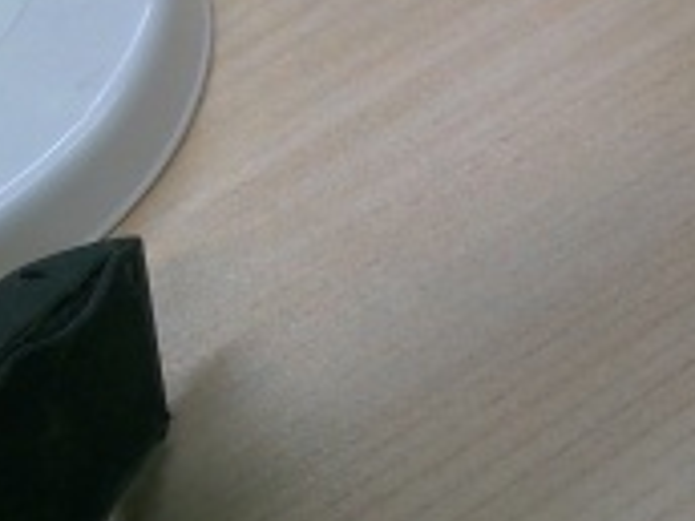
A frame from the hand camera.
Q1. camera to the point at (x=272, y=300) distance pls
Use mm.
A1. 109 millimeters

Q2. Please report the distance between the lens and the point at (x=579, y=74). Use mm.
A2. 115 millimeters

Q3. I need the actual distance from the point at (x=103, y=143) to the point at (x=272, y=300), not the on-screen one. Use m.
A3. 0.027 meters

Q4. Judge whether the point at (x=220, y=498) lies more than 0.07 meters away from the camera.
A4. yes

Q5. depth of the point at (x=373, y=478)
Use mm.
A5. 98 millimeters

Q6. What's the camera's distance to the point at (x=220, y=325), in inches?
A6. 4.3 inches

